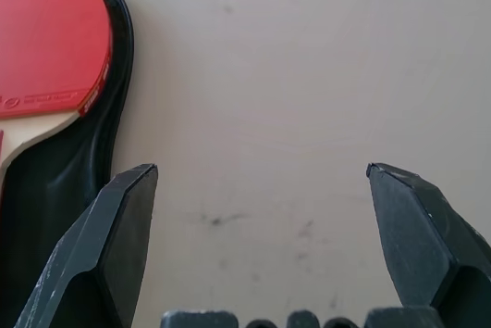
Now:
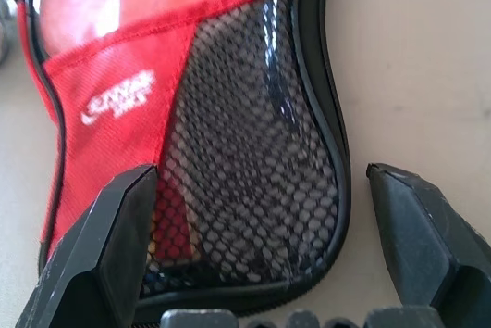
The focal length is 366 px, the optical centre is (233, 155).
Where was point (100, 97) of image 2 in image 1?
out of view
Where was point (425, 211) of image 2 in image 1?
on the gripper
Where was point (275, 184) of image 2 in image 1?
hidden
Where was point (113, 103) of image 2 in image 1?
out of view
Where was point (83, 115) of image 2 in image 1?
out of view
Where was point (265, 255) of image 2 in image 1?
hidden
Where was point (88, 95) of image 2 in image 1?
out of view
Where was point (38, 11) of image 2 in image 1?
out of view
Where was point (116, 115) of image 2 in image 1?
out of view
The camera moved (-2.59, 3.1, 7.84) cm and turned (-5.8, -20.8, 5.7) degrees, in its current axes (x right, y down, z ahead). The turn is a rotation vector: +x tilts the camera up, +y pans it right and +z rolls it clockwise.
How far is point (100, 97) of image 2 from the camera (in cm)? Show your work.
Same point in image 1: out of view, so can't triangulate
Estimated depth ~ 15.7 cm
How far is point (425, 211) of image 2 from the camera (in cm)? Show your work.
Same point in image 1: it moves with the camera, so can't triangulate
Estimated depth ~ 8.8 cm
